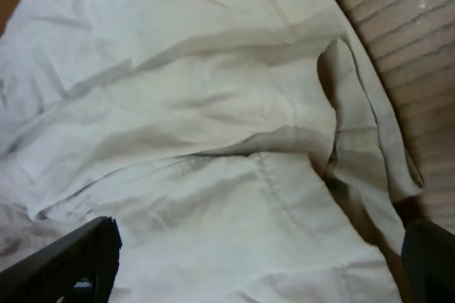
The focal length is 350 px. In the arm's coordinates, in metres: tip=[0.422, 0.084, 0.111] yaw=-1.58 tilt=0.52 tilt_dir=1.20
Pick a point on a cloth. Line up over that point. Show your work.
Cloth: pixel (163, 106)
Where the gripper would land: (360, 125)
Error right in the picture ≈ -0.132 m
Error up in the picture ≈ -0.001 m
Picture right, in the arm's axes = (cos(yaw), sin(yaw)) = (cos(-1.58), sin(-1.58)) = (-0.009, -1.000)
Picture up, in the arm's axes = (-sin(yaw), cos(yaw)) = (1.000, -0.009)
Move = error right * picture right + error up * picture up = -0.132 * (-0.009, -1.000) + (-0.001) * (1.000, -0.009) = (0.000, 0.132) m
Target = tip + move = (0.422, 0.084) + (0.000, 0.132) = (0.422, 0.216) m
Distance to move = sqrt(0.000^2 + 0.132^2) = 0.132 m
Already lined up (within 0.02 m)? 0.132 >= 0.02, so no
